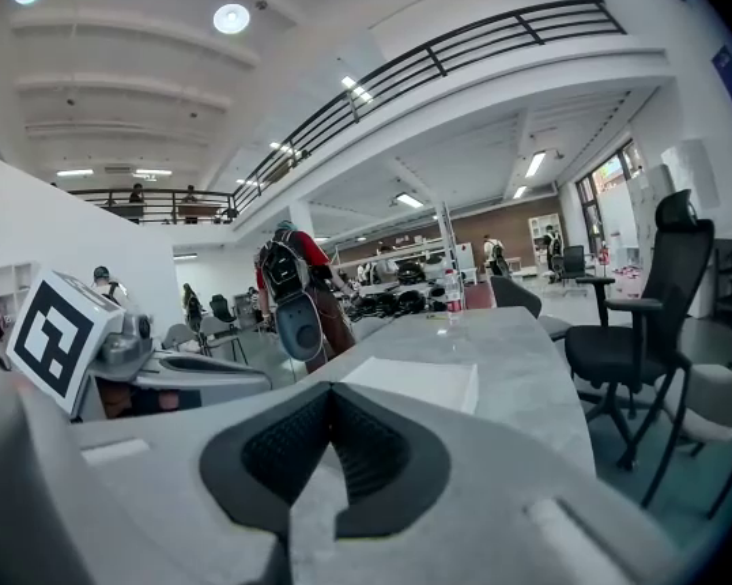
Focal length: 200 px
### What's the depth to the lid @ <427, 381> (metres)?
0.4 m

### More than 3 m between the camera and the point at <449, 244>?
no

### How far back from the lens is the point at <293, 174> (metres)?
2.8 m

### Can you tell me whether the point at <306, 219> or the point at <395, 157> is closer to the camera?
the point at <395, 157>

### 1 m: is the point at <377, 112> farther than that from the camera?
yes

